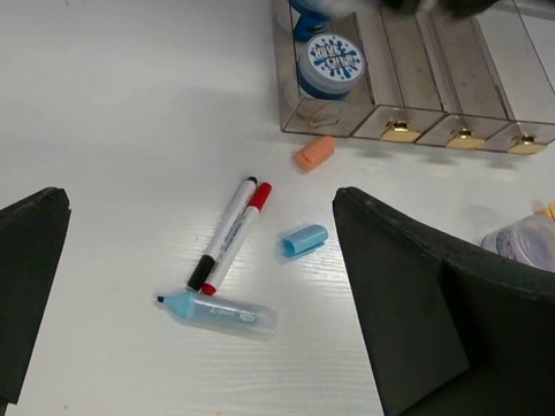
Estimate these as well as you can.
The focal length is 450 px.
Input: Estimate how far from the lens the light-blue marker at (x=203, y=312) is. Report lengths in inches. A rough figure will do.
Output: I'd say 15 inches.
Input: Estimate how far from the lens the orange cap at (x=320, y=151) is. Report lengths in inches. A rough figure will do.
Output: I'd say 18 inches.
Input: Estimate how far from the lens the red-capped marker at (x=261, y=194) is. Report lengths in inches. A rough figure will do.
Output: I'd say 17 inches.
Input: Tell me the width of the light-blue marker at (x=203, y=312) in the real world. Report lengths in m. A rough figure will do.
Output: 0.03 metres, roughly.
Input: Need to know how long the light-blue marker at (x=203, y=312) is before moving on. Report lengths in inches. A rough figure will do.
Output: It's 4 inches long.
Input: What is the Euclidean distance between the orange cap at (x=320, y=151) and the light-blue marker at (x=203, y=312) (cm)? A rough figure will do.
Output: Best guess: 20 centimetres.
